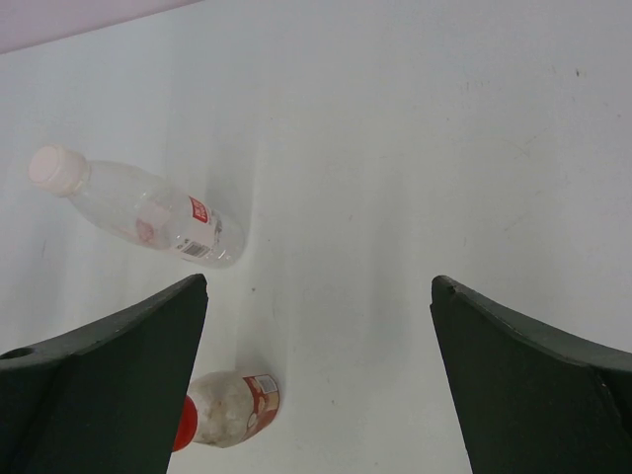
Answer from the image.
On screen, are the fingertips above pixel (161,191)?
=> no
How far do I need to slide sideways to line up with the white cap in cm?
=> left by 17.1
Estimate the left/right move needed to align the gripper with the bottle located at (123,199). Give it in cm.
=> left by 15.0
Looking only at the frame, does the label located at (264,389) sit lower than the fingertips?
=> yes
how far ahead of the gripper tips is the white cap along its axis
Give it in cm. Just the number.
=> 11.3
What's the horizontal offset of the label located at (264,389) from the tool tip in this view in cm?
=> left by 5.1
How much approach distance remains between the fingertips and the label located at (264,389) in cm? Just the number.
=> 3.7
